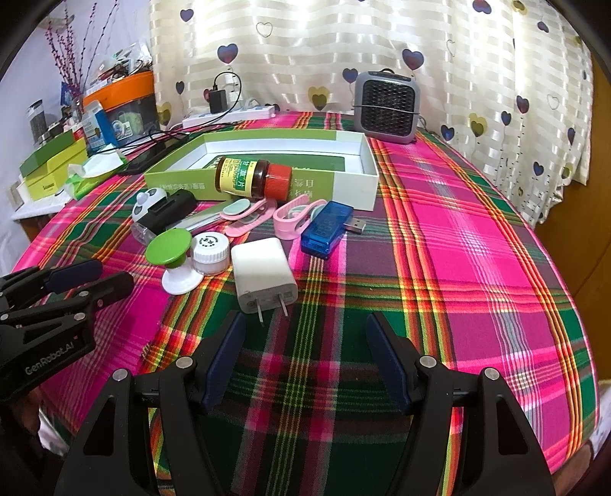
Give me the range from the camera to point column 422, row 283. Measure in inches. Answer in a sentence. The camera sees point column 422, row 283 at a depth of 5.6 inches.
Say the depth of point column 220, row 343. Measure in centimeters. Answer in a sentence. The z-distance from the camera to point column 220, row 343 is 8.3 centimeters.
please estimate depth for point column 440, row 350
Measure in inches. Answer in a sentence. The depth of point column 440, row 350 is 4.3 inches.
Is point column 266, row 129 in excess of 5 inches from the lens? yes
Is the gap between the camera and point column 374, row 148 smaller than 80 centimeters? yes
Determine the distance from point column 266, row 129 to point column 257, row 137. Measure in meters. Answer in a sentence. From point column 266, row 129 to point column 257, row 137 it is 0.018 meters.
